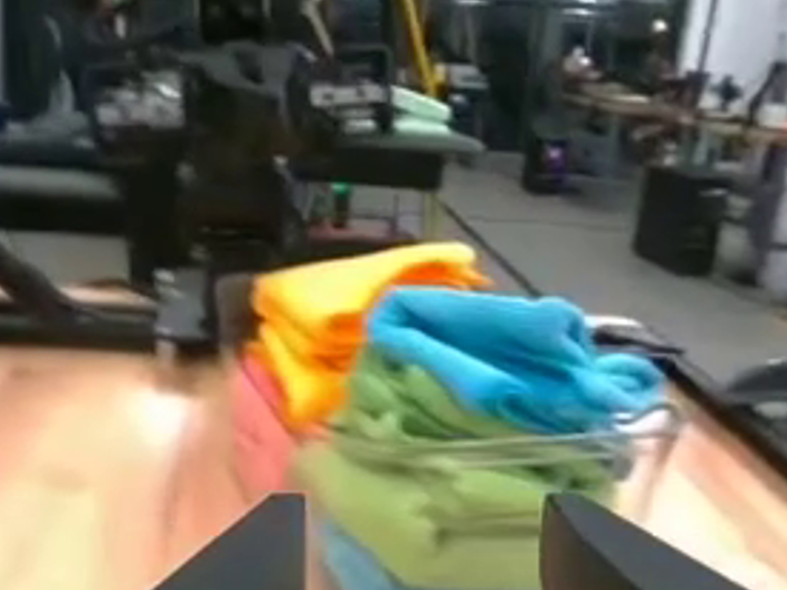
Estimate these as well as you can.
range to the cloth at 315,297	49 cm
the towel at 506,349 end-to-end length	13 cm
